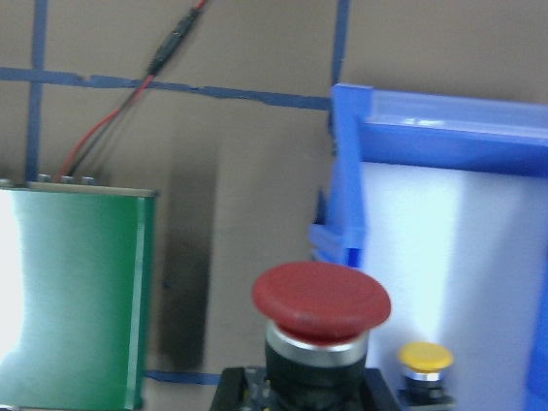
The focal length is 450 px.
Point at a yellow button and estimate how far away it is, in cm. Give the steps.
Position in the image: (423, 358)
Edges: (399, 357), (452, 357)
Span in the image = 452 - 399 = 53 px
Actual span ≈ 3.9 cm
Distance from the camera = focal length * actual span / span in the image = 450 * 3.9 / 53 = 33.1 cm
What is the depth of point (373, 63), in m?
0.364
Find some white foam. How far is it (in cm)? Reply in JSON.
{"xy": [457, 239], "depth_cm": 35.2}
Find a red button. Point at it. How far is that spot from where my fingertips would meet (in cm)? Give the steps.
Where the fingertips would meet: at (299, 395), depth ≈ 16.0 cm
Red button: at (321, 302), depth ≈ 12.6 cm
Ahead = object depth - fingertip depth = 12.6 - 16.0 = -3.4 cm
Right of the fingertips ≈ 0.4 cm
Down from the fingertips ≈ -3.8 cm
Distance = sqrt(ahead^2 + right^2 + down^2) = sqrt((-3.4)^2 + 0.4^2 + (-3.8)^2) = 5.1 cm
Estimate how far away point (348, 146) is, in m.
0.278
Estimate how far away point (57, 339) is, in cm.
30.8
